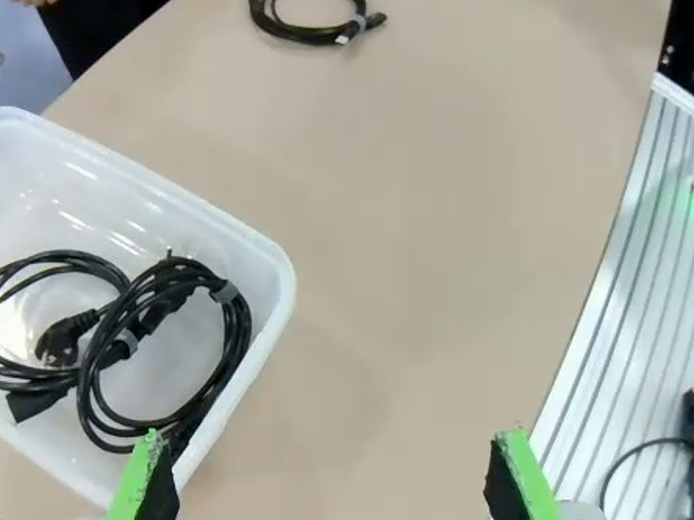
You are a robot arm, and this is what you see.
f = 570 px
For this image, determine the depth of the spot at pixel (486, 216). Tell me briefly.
In camera coordinates, the spot at pixel (486, 216) has a depth of 56.2 cm.
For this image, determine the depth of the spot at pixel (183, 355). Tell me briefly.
In camera coordinates, the spot at pixel (183, 355) has a depth of 45.8 cm.
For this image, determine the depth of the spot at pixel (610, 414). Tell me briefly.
In camera coordinates, the spot at pixel (610, 414) has a depth of 64.1 cm.
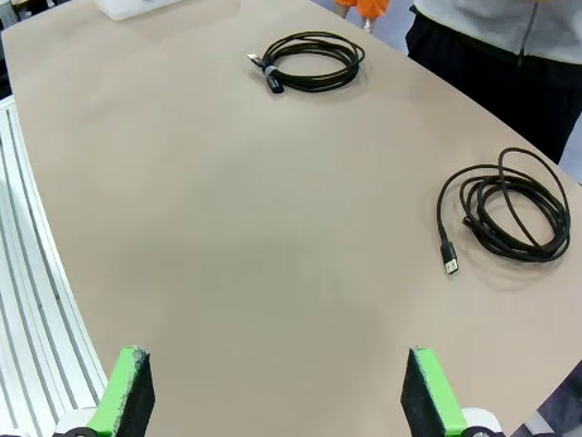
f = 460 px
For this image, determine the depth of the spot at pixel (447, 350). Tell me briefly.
In camera coordinates, the spot at pixel (447, 350) has a depth of 38.9 cm.
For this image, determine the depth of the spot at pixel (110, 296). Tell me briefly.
In camera coordinates, the spot at pixel (110, 296) has a depth of 42.4 cm.
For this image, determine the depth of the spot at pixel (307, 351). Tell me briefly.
In camera coordinates, the spot at pixel (307, 351) has a depth of 39.1 cm.
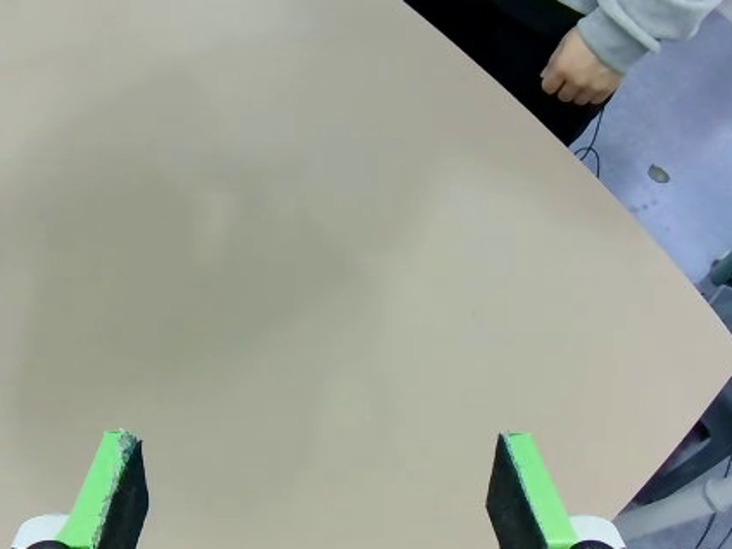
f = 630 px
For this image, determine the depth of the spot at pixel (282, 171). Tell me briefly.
In camera coordinates, the spot at pixel (282, 171) has a depth of 51.2 cm.
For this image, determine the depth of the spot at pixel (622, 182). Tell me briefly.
In camera coordinates, the spot at pixel (622, 182) has a depth of 187.5 cm.
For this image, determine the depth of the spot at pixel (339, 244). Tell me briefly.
In camera coordinates, the spot at pixel (339, 244) has a depth of 48.6 cm.
